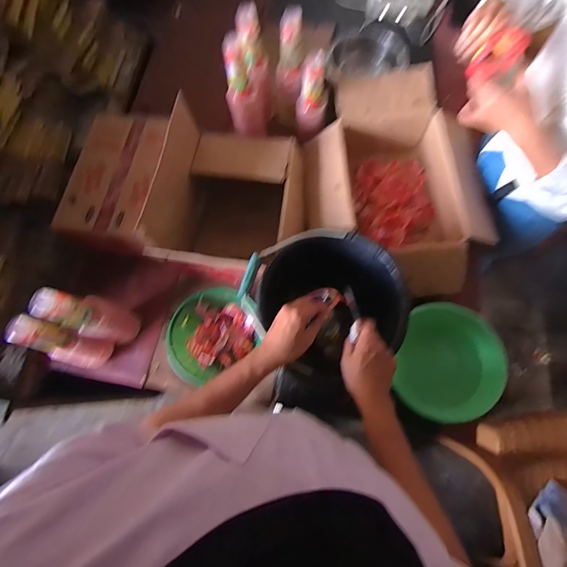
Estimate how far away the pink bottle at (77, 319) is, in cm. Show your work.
Edge pixels: (29, 301), (140, 329)
Actual size ~ 23.8 cm
Apparent size = sqrt((140 - 29)**2 + (329 - 301)**2) = 114 px
Focal length ~ 320 px
Depth = focal length * actual size / apparent size = 320 * 23.8 / 114 = 66.8 cm
